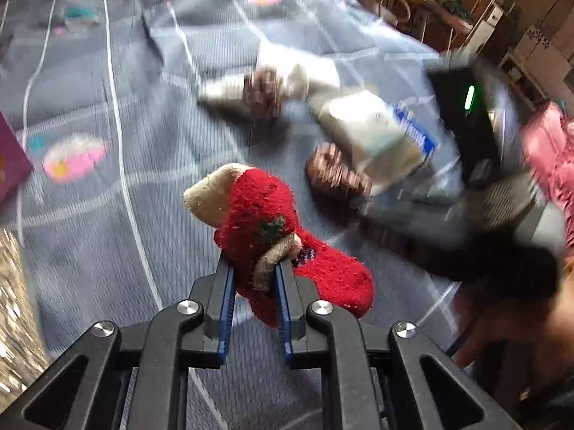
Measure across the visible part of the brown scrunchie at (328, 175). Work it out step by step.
Physical size ≈ 5.1 cm
Edges: (312, 155), (355, 197)
Size in the image = √((355 − 312)² + (197 − 155)²) = 60 px
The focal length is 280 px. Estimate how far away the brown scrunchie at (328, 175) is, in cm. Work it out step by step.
Distance from the camera = focal length × physical size ÷ size in the image = 280 × 5.1 ÷ 60 = 23.8 cm
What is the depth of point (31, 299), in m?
0.135
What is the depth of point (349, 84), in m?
0.331
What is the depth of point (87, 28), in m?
0.334
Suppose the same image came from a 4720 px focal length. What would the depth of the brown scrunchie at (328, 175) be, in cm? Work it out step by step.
Distance from the camera = focal length × physical size ÷ size in the image = 4720 × 5.1 ÷ 60 = 401.2 cm
